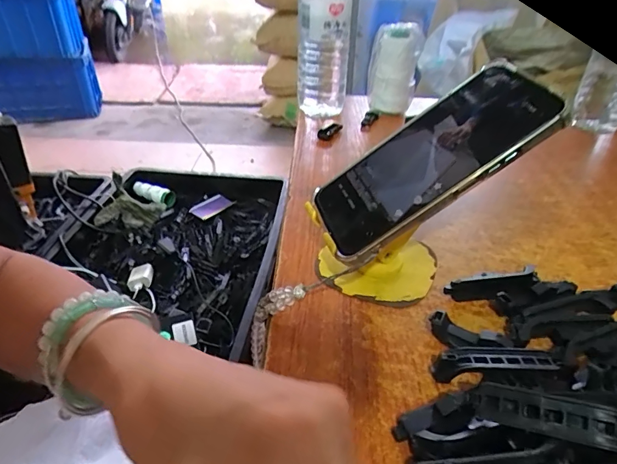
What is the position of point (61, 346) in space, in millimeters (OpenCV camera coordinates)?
(-127, 59, 219)

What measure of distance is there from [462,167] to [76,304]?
9.36 inches

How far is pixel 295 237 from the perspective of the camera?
1.237 feet

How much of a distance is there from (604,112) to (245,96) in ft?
6.63

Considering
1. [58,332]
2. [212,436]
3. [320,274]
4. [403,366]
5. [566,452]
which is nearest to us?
[212,436]

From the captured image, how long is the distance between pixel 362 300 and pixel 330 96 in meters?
0.36

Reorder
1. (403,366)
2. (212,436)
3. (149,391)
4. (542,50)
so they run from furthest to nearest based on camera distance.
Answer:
(542,50) > (403,366) > (149,391) > (212,436)

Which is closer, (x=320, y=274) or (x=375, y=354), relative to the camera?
(x=375, y=354)

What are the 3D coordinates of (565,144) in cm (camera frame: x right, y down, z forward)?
(33.9, -11.5, 56.1)

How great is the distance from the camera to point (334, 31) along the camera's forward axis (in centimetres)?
53.7

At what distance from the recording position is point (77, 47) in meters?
2.10

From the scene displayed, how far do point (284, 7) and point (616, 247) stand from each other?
1.61m

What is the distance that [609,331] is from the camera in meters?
0.28

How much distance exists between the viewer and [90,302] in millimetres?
229

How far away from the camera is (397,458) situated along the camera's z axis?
0.727 ft

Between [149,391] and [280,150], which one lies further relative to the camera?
[280,150]

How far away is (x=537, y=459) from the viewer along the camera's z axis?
0.625 feet

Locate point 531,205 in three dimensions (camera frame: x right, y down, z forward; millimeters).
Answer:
(221, -26, 422)

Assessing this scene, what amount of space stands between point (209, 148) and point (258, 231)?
3.420 ft

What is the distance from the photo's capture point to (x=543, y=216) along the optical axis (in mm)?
409

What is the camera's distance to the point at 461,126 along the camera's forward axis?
11.21 inches

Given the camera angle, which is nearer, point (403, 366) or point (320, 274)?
point (403, 366)

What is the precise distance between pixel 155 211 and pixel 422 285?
0.77 meters
